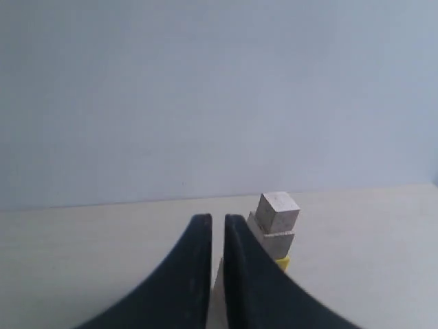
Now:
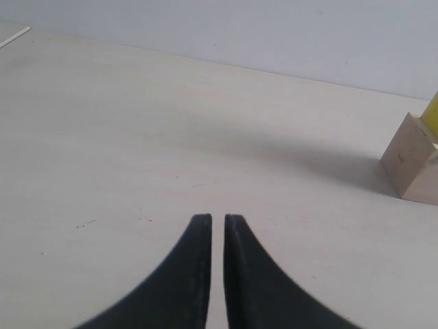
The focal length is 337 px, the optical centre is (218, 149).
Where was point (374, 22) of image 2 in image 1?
[194, 154]
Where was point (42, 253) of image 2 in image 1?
out of view
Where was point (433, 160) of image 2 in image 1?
hidden
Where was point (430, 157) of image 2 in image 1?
hidden
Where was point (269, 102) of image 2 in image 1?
[118, 248]
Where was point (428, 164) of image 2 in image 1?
hidden
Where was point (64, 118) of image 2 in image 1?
out of view
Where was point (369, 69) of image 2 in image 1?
[202, 183]
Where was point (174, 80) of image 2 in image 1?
[19, 251]
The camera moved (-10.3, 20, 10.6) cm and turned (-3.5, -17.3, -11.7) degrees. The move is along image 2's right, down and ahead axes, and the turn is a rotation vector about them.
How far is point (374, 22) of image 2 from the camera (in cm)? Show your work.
In image 1: (194, 154)
Lens distortion: small
Corrected for the turn = (194, 154) rotated by (3.5, 17.3, 11.7) degrees = (298, 139)
Shift in y = 139 - 22 = 117 px
Pixels from centre = 139 - 149 = -10 px
Depth = (focal length · move down - pixels from centre · move ahead) / shift = (337 · 20 - (-10) · 10.6) / 117 = (6740 - (-106)) / 117 = 6846 / 117 = 58.5 cm
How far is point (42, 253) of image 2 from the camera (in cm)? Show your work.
In image 1: out of view, so can't triangulate
Depth ≈ 28.3 cm
